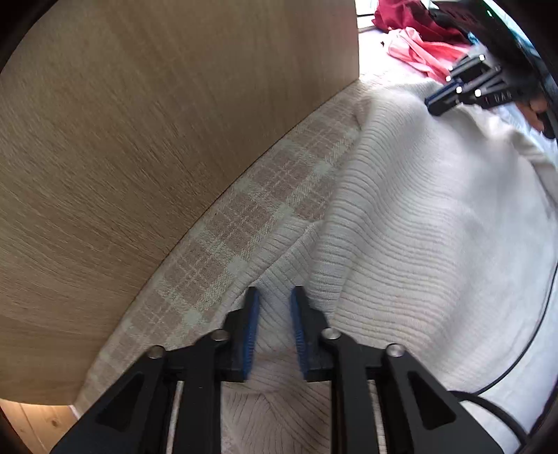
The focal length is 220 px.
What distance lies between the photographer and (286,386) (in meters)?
0.095

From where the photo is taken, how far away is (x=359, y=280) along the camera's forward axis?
0.327 ft

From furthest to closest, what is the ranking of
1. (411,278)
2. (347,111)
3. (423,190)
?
(347,111) > (423,190) > (411,278)

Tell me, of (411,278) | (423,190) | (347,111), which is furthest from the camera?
(347,111)

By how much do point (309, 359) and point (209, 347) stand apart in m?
0.034

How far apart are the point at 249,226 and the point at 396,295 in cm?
9.6

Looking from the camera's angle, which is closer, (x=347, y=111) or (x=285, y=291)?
(x=285, y=291)

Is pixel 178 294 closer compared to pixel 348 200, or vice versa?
pixel 348 200

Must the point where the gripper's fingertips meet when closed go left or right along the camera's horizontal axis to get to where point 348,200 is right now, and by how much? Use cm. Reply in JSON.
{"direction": "right", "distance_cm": 3.6}

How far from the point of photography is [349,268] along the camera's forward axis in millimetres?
99

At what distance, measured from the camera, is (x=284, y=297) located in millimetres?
109

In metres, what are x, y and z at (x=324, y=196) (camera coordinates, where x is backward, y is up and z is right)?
(-0.137, 0.025, 0.031)

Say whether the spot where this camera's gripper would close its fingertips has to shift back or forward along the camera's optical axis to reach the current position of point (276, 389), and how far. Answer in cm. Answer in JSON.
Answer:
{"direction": "back", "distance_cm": 3.7}

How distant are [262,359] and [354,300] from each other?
0.183ft

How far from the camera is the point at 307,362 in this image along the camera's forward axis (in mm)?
62

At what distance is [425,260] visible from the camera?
9.6 cm

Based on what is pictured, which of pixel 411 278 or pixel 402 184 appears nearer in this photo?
pixel 411 278

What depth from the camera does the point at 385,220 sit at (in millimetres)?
108

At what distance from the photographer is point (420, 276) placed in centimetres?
9.3

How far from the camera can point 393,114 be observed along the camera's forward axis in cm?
11.3

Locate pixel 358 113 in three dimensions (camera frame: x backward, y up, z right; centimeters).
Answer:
(-15.3, 10.3, 6.9)

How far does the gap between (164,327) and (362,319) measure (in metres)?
0.123

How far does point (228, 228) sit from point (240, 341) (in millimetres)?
82

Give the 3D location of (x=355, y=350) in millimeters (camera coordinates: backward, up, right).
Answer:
(-61, -38, 26)

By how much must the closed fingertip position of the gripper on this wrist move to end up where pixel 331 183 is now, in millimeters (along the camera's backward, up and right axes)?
(-10, 70, 37)

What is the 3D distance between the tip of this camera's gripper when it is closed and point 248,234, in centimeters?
4.0
